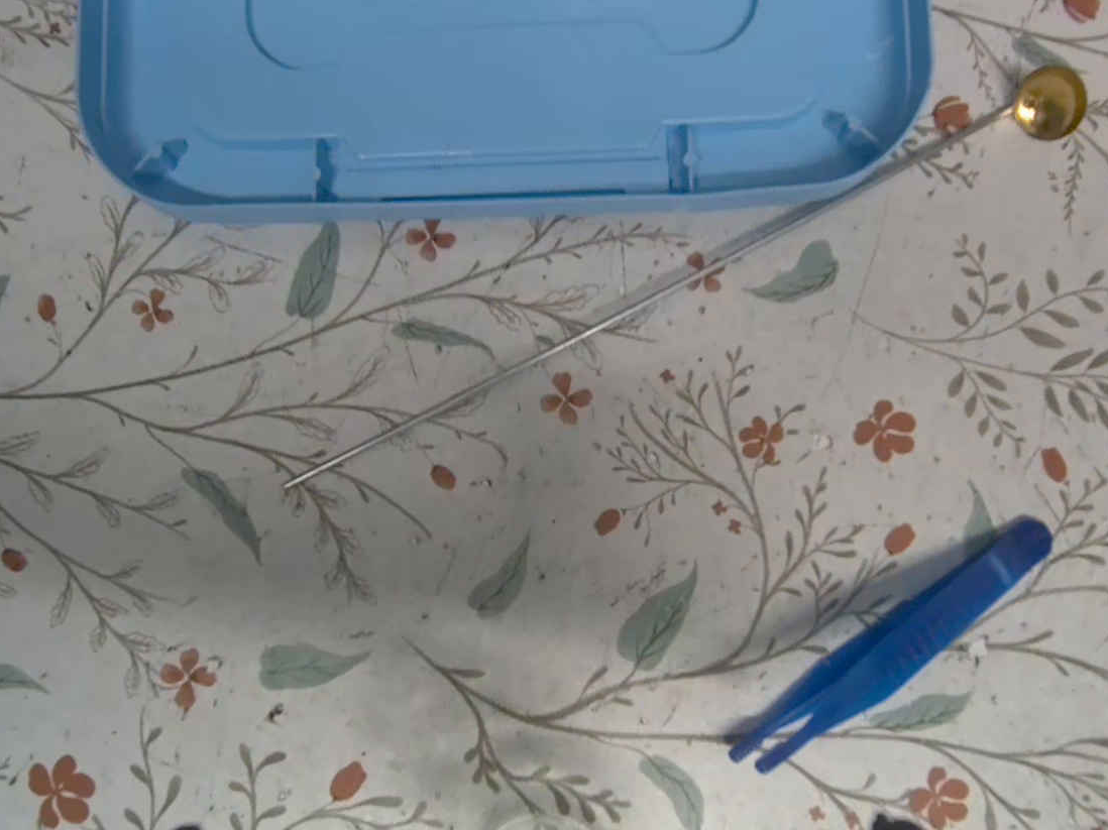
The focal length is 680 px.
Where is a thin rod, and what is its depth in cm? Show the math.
Pixel: (764, 233)
Opposite edges: (292, 488), (1006, 104)
Apparent size = sqrt((1006 - 292)^2 + (488 - 104)^2) = 811 px
True size: about 24.1 cm
Distance = focal length * true size / apparent size = 680 * 24.1 / 811 = 20.2 cm
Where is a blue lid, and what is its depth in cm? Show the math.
Pixel: (340, 61)
Opposite edges: (79, 45), (929, 45)
Apparent size = 929 - 79 = 850 px
True size: about 24.9 cm
Distance = focal length * true size / apparent size = 680 * 24.9 / 850 = 19.9 cm
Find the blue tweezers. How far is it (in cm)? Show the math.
Pixel: (878, 662)
Opposite edges: (740, 760), (1051, 537)
Apparent size = sqrt((1051 - 740)^2 + (760 - 537)^2) = 383 px
True size: about 10.5 cm
Distance = focal length * true size / apparent size = 680 * 10.5 / 383 = 18.6 cm
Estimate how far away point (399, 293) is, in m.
0.20
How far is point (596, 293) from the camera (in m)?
0.20
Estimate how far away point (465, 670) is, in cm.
19.4
